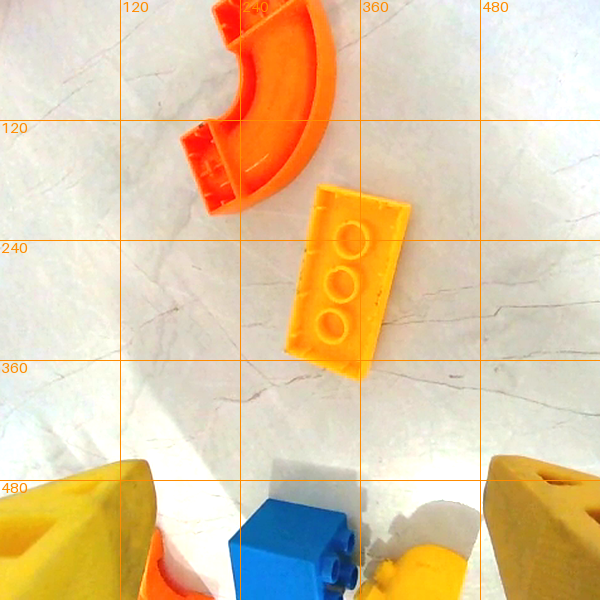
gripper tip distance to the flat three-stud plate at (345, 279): 94 mm
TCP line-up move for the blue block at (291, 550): left by 9 mm, then down by 95 mm
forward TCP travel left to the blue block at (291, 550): 57 mm
